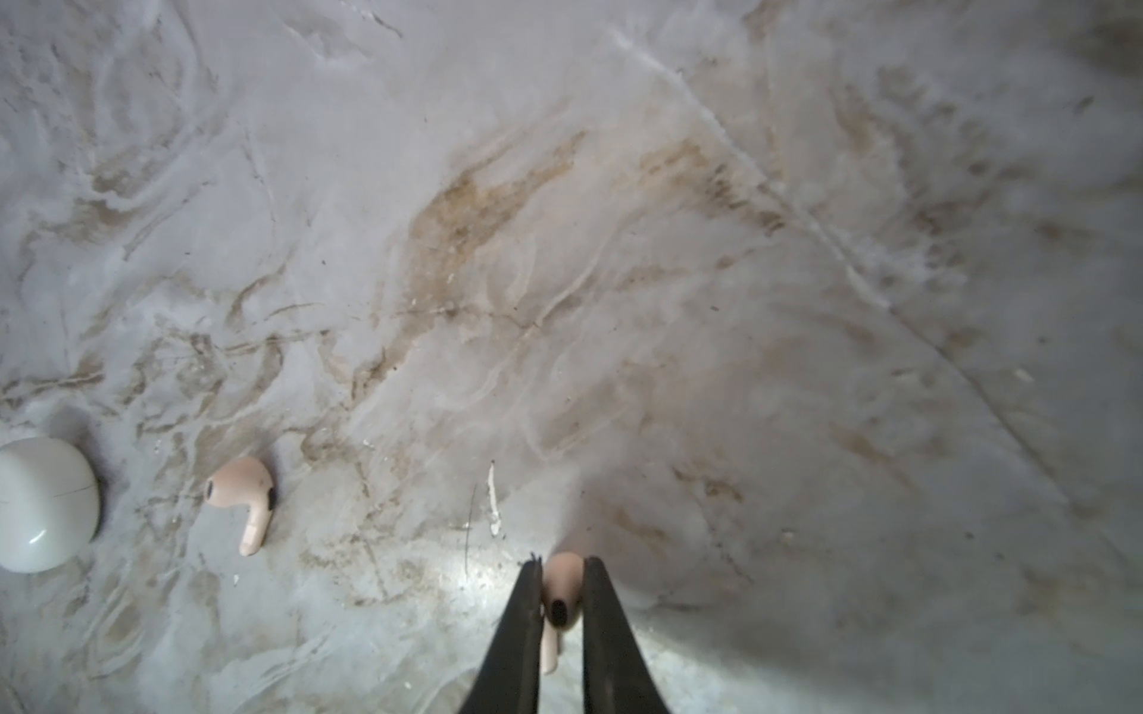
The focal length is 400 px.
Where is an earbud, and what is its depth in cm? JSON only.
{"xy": [240, 484], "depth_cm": 12.8}
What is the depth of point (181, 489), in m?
0.153
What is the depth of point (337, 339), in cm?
12.8
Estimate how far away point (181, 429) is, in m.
0.152
